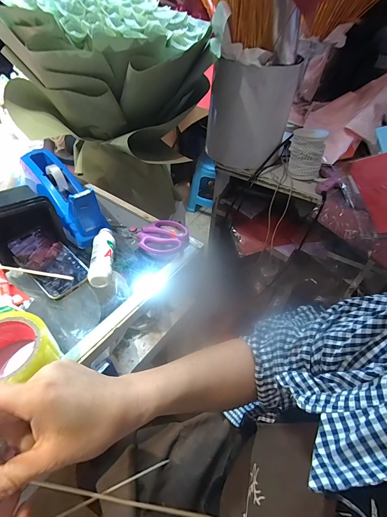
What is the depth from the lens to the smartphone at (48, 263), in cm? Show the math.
Opposite edges: (20, 236), (74, 289)
Actual span across the line of sight ≈ 12.6 cm
Apparent span = √((74 − 20)² + (289 − 236)²) = 76 px
Focal length ≈ 280 px
Distance from the camera = focal length × actual span / apparent span = 280 × 12.6 / 76 = 46.4 cm
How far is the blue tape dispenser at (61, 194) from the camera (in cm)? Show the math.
Opposite edges: (24, 155), (91, 244)
Actual span across the line of sight ≈ 21.8 cm
Apparent span = √((91 − 24)² + (244 − 155)²) = 111 px
Distance from the camera = focal length × actual span / apparent span = 280 × 21.8 / 111 = 55.0 cm
